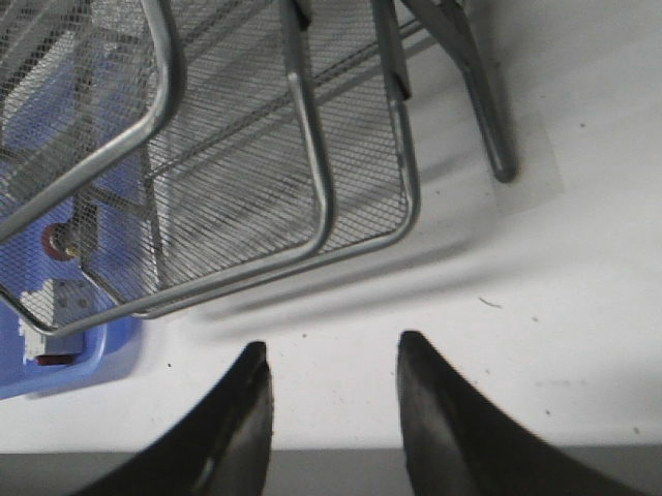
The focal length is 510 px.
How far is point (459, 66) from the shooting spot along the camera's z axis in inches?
9.60

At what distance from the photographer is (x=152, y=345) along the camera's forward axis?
0.41 meters

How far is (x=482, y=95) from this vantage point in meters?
0.24

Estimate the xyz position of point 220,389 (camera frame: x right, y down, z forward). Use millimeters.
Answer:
(-19, 27, 90)

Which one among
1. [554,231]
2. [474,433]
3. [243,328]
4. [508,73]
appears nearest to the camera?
[474,433]

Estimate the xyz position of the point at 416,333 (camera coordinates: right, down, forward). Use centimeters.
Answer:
(2.0, 2.1, 11.2)

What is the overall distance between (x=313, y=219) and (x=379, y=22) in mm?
92

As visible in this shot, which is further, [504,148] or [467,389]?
[504,148]

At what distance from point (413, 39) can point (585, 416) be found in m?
0.21

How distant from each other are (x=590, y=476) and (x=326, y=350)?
0.785 ft

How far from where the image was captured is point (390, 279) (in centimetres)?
27.3

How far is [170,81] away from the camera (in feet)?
0.43

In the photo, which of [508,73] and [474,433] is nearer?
[474,433]

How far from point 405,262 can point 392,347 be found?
1.77 inches

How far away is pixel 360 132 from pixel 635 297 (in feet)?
0.52

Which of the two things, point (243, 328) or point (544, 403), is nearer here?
point (544, 403)

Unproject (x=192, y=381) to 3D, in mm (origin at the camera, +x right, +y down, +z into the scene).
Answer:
(-99, 107, 375)

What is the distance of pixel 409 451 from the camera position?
10.2cm

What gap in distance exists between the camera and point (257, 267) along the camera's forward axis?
19.0 cm

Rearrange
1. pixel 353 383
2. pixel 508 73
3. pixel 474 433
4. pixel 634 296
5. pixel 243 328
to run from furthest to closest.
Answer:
pixel 243 328, pixel 353 383, pixel 508 73, pixel 634 296, pixel 474 433

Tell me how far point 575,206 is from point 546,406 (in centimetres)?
8.5

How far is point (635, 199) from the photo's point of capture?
205 mm

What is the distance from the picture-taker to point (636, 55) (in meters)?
0.21
